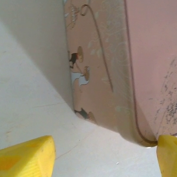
> In the robot's wrist image, does the tool tip move up or down to aim at the pink tin seen at [167, 41]?
up
> How far to go forward till I'm level with the pink tin seen at [167, 41]?
33 millimeters
> How far laterally do the gripper fingers have to travel to be aligned with the pink tin seen at [167, 41]?
right: 37 millimeters
